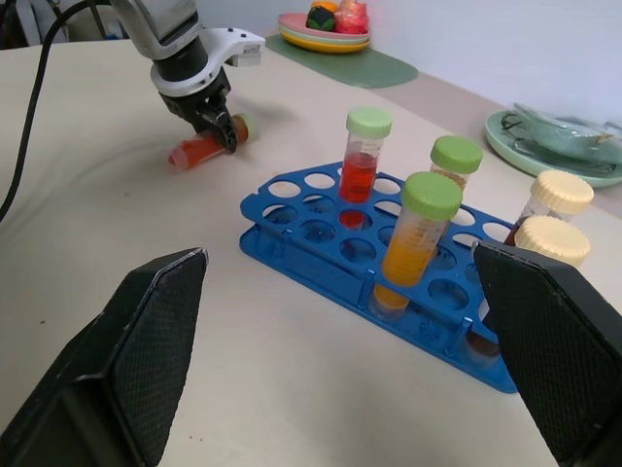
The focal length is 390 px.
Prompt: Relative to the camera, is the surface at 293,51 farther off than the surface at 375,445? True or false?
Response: True

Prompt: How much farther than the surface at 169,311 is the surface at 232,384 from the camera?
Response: 16.4cm

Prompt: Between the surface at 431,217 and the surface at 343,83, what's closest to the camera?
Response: The surface at 431,217

